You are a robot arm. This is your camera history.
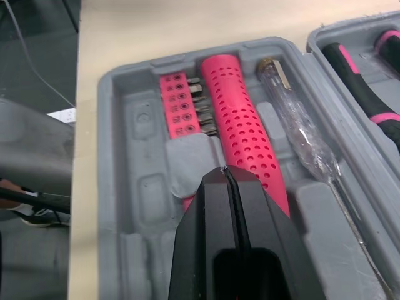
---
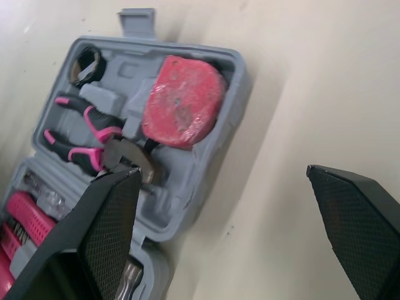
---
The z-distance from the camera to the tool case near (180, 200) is 13.8 cm.
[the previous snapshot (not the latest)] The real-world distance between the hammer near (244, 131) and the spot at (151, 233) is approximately 6.4 cm.
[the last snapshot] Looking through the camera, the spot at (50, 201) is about 21.8 cm away.
